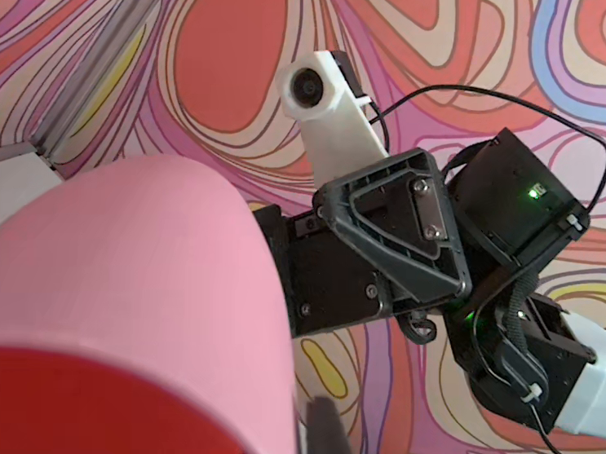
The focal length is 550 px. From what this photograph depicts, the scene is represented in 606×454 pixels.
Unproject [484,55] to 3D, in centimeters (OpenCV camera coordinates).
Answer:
(22.7, -20.2, 66.2)

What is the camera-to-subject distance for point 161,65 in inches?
30.07

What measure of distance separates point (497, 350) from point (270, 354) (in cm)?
28.7

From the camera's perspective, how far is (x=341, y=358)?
82.8cm

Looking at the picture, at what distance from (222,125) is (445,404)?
477mm

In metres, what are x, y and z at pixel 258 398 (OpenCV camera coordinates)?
(-0.006, 0.020, 0.078)

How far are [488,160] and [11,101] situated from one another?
24.61 inches

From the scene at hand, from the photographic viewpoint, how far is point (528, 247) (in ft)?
1.115

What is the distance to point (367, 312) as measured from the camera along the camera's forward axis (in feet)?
0.937

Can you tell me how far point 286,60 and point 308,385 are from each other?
443 mm

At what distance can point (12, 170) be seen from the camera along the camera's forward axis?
28.05 inches

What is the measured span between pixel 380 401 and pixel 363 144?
593 mm

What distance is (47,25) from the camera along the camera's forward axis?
2.100 feet

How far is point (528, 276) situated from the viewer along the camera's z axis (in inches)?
13.61

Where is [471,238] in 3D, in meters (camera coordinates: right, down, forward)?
(0.102, 0.004, 0.338)

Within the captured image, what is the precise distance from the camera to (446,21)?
2.167 feet

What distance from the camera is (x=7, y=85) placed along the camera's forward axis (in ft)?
2.189
